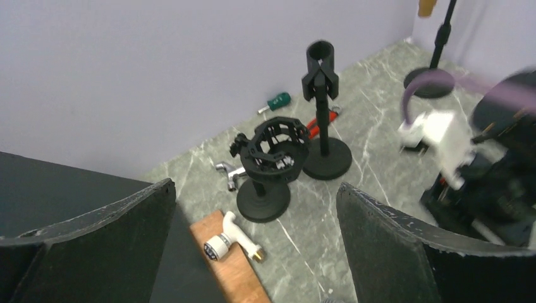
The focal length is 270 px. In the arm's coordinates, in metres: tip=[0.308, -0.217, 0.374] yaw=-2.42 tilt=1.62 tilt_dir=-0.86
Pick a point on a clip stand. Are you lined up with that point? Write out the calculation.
Clip stand: at (328, 162)
Where the gripper would land if lowered vertically: below the picture
Error right in the picture ~ 0.074 m
Error up in the picture ~ 0.279 m
Picture right, in the arm's axes = (cos(yaw), sin(yaw)) = (cos(-2.42), sin(-2.42)) = (-0.751, -0.661)
Picture up, in the arm's axes = (-sin(yaw), cos(yaw)) = (0.661, -0.751)
Move = error right * picture right + error up * picture up = 0.074 * (-0.751, -0.661) + 0.279 * (0.661, -0.751) = (0.129, -0.258) m
New position = tip + move = (0.308, -0.217) + (0.129, -0.258) = (0.437, -0.475) m
Distance to move = sqrt(0.129**2 + (-0.258)**2) = 0.288 m
Lined up (within 0.02 m)? 0.288 >= 0.02, so no
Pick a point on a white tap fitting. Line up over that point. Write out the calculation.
White tap fitting: at (217, 246)
Where the gripper would land if lowered vertically: below the picture
Error right in the picture ~ -0.136 m
Error up in the picture ~ 0.105 m
Picture right, in the arm's axes = (cos(yaw), sin(yaw)) = (cos(-2.42), sin(-2.42)) = (-0.751, -0.661)
Picture up, in the arm's axes = (-sin(yaw), cos(yaw)) = (0.661, -0.751)
Move = error right * picture right + error up * picture up = -0.136 * (-0.751, -0.661) + 0.105 * (0.661, -0.751) = (0.172, 0.011) m
New position = tip + move = (0.308, -0.217) + (0.172, 0.011) = (0.480, -0.206) m
Distance to move = sqrt(0.172**2 + 0.011**2) = 0.172 m
Lined up to begin with (within 0.02 m)? 0.172 >= 0.02, so no
